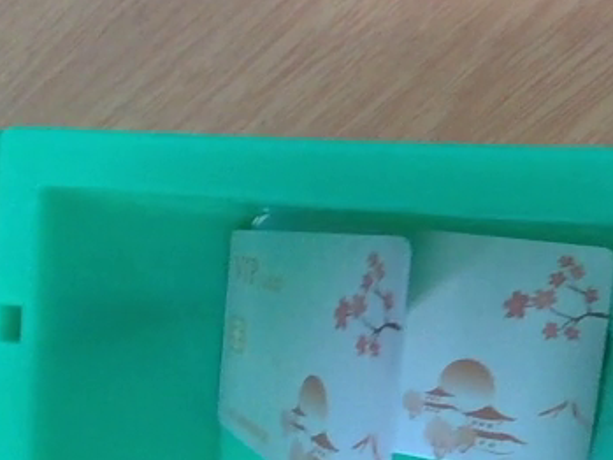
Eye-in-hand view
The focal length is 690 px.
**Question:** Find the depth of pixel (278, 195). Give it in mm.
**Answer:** roughly 109 millimeters

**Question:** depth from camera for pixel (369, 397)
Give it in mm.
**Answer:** roughly 151 millimeters

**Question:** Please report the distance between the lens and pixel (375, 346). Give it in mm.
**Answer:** roughly 151 millimeters

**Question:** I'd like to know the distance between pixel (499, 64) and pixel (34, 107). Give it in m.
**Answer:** roughly 0.141 meters

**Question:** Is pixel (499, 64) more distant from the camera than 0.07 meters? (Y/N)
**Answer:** Y

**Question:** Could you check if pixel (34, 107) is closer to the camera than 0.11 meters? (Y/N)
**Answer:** N

